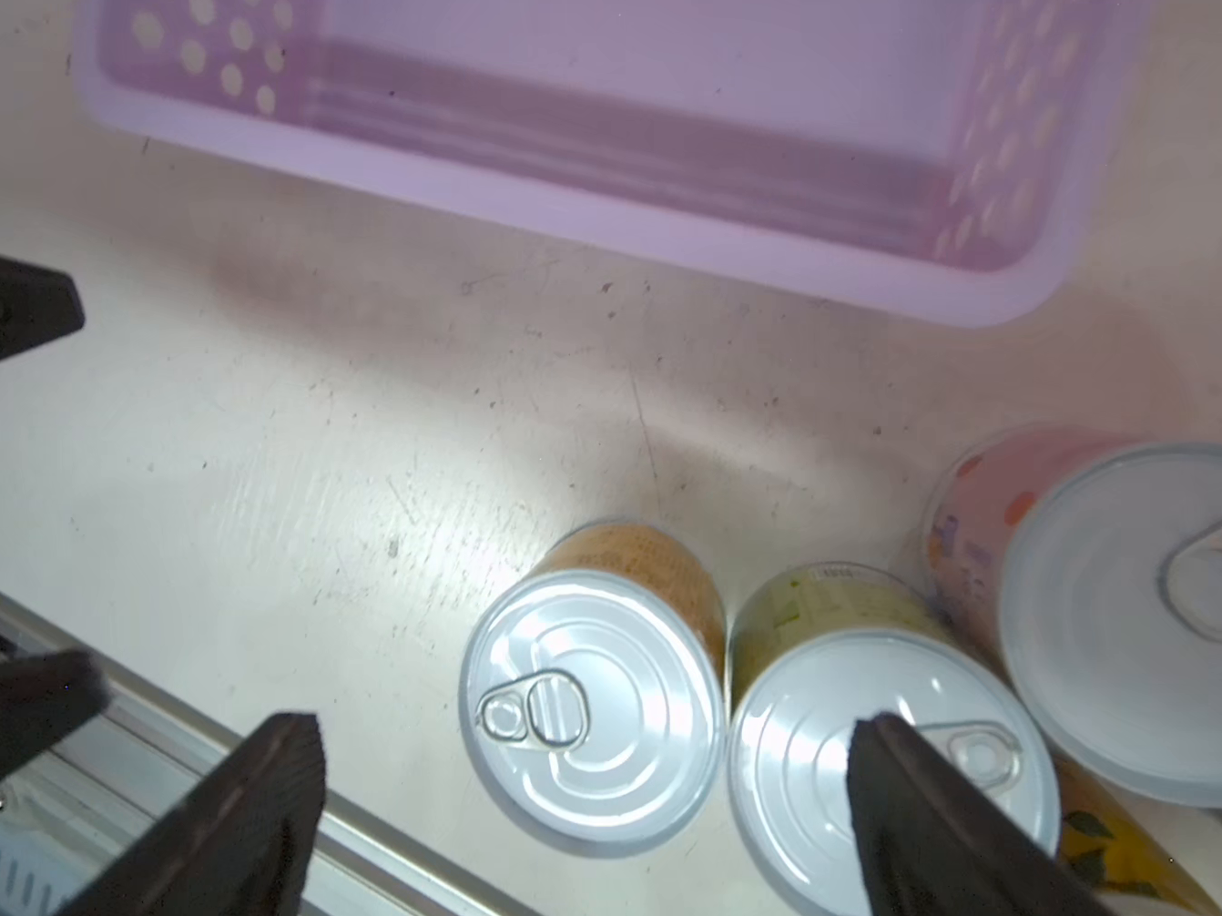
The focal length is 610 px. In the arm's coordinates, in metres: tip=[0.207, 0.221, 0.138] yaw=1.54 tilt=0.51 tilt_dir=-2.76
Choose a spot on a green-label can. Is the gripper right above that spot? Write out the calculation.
Green-label can: pixel (791, 729)
Going straight down, the gripper lands at: (662, 605)
Gap right in the image: about 0.034 m
Gap up in the image: about -0.028 m
Image right, in the arm's axes = (cos(yaw), sin(yaw)) = (cos(1.54), sin(1.54)) = (0.031, 1.000)
Image up, in the arm's axes = (-sin(yaw), cos(yaw)) = (-1.000, 0.031)
Move = gap right * image right + gap up * image up = 0.034 * (0.031, 1.000) + (-0.028) * (-1.000, 0.031) = (0.029, 0.033) m
Target = tip + move = (0.207, 0.221) + (0.029, 0.033) = (0.236, 0.254) m
Distance to move = sqrt(0.029^2 + 0.033^2) = 0.044 m
Lined up (within 0.02 m)? 0.044 >= 0.02, so no
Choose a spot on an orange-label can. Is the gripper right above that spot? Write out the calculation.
Orange-label can: pixel (595, 615)
Going straight down, the gripper lands at: (662, 605)
Gap right in the image: about -0.018 m
Gap up in the image: about -0.004 m
Image right, in the arm's axes = (cos(yaw), sin(yaw)) = (cos(1.54), sin(1.54)) = (0.031, 1.000)
Image up, in the arm's axes = (-sin(yaw), cos(yaw)) = (-1.000, 0.031)
Move = gap right * image right + gap up * image up = -0.018 * (0.031, 1.000) + (-0.004) * (-1.000, 0.031) = (0.003, -0.018) m
Target = tip + move = (0.207, 0.221) + (0.003, -0.018) = (0.210, 0.203) m
Distance to move = sqrt(0.003^2 + (-0.018)^2) = 0.018 m
Lined up (within 0.02 m)? 0.018 < 0.02, so yes
